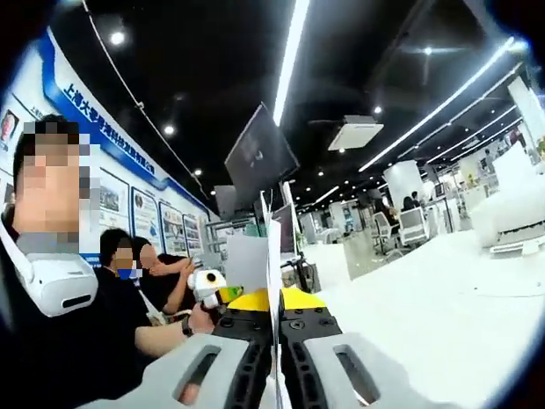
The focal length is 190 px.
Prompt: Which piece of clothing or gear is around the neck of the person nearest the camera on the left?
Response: A white device is around the neck of the person on the left.

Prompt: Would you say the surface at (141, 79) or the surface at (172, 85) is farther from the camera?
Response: The surface at (172, 85)

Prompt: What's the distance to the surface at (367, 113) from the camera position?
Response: 2.79 metres

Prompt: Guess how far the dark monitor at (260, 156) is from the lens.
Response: 0.89 metres

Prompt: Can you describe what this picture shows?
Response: A wide-angle view from a gripper in a bright open office shows people seated on the left in front of a wall of posters, with a long table on the right and more desks and chairs behind.

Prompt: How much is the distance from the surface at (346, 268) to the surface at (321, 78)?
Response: 2.50 metres

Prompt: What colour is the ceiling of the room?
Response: Black

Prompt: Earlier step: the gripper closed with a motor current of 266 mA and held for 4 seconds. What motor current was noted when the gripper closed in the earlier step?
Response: The motor current was 266 mA.

